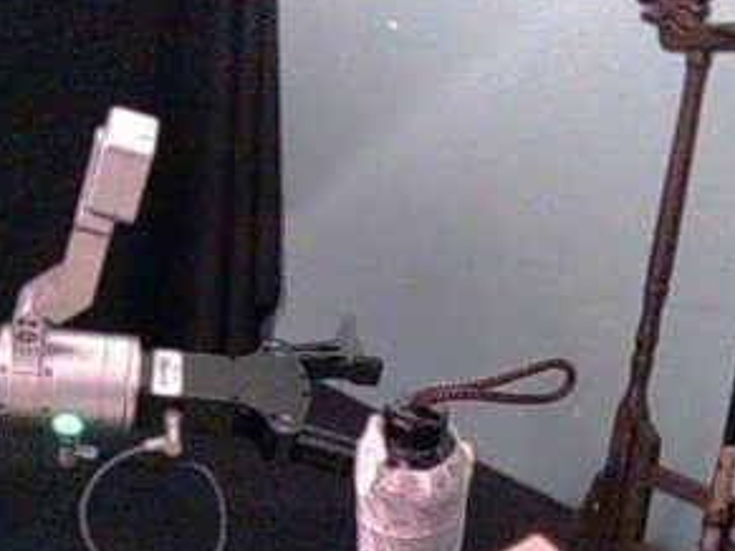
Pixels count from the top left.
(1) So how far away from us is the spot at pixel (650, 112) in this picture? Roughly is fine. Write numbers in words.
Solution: seventy-two centimetres
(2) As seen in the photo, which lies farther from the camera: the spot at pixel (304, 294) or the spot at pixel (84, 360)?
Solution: the spot at pixel (304, 294)
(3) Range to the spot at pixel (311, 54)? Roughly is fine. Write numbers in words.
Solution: one hundred ten centimetres
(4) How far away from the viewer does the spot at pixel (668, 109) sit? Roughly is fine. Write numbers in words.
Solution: seventy-one centimetres
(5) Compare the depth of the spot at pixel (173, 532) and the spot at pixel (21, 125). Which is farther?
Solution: the spot at pixel (21, 125)
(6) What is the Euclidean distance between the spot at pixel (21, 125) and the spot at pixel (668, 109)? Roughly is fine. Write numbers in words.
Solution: sixty-six centimetres
